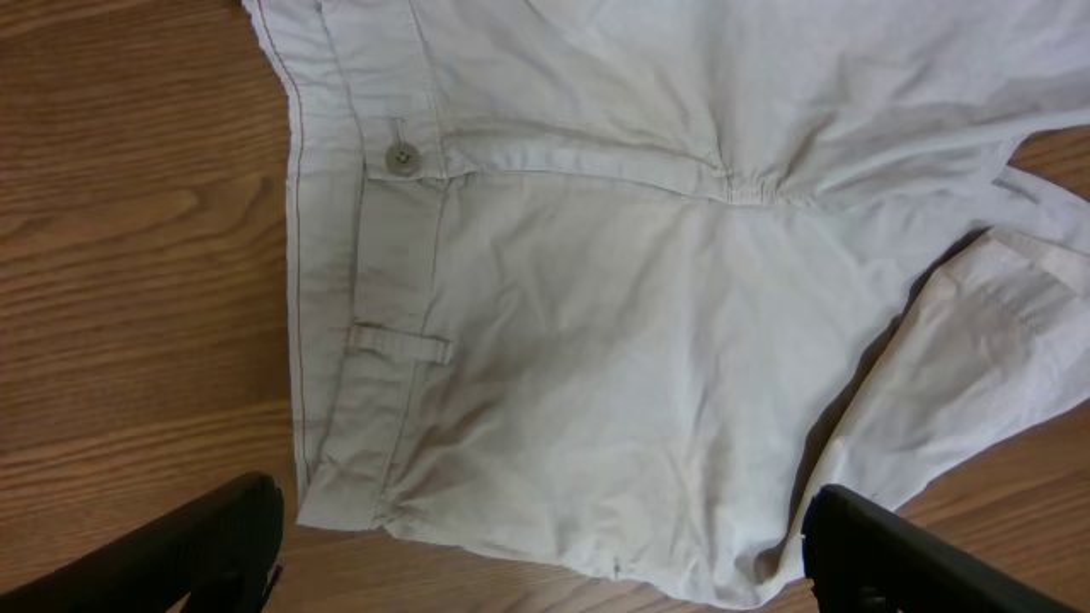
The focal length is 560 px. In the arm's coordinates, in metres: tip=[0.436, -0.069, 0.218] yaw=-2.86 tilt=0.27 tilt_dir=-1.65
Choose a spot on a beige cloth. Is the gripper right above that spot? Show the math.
Beige cloth: at (600, 290)
Spot straight below the gripper: (507, 287)
Gap right in the picture ≈ 0.053 m
Gap up in the picture ≈ -0.002 m
Picture right, in the arm's axes = (cos(yaw), sin(yaw)) = (cos(-2.86), sin(-2.86)) = (-0.961, -0.278)
Picture up, in the arm's axes = (-sin(yaw), cos(yaw)) = (0.278, -0.961)
Move = gap right × picture right + gap up × picture up = 0.053 × (-0.961, -0.278) + (-0.002) × (0.278, -0.961) = (-0.051, -0.013) m
Target = tip + move = (0.436, -0.069) + (-0.051, -0.013) = (0.385, -0.082) m
Length of the move = √((-0.051)² + (-0.013)²) = 0.053 m
Lined up (within 0.02 m)? 0.053 ≥ 0.02, so no
